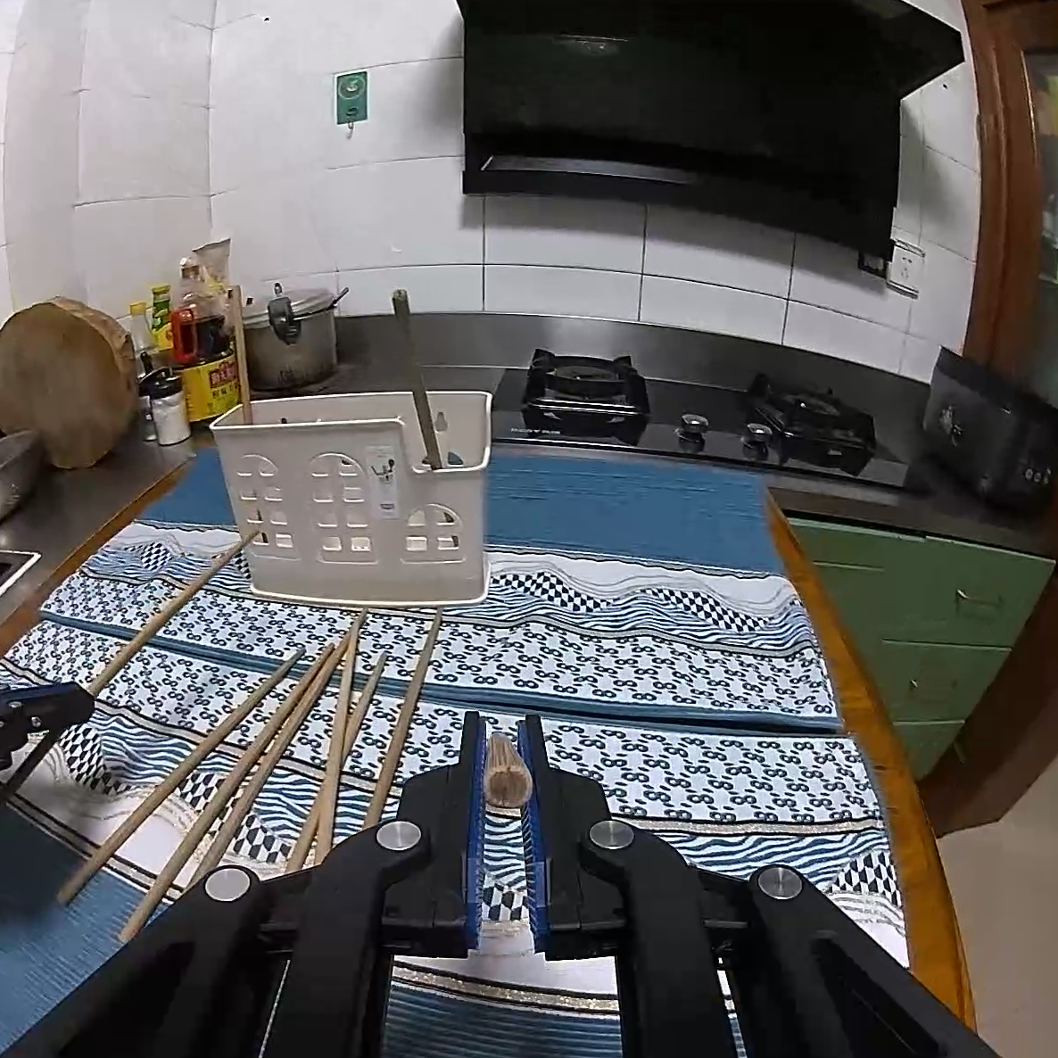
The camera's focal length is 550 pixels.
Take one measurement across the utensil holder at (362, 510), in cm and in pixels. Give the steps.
True span ~ 15.7 cm
Opposite edges: (351, 394), (355, 605)
Span in the image = sqrt((355 - 351)**2 + (605 - 394)**2) = 211 px
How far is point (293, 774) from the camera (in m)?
0.284
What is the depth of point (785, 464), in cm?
72.6
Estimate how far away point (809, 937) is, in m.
0.050
